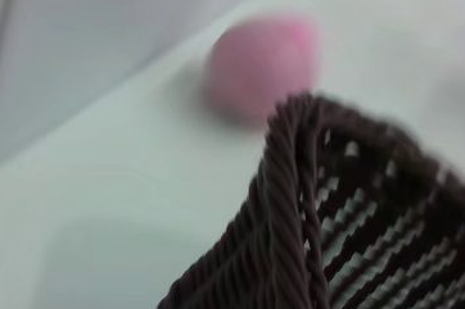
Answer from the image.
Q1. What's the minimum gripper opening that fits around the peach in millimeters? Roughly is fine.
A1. About 66 millimeters

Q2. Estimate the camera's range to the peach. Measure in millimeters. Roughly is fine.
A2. About 447 millimeters

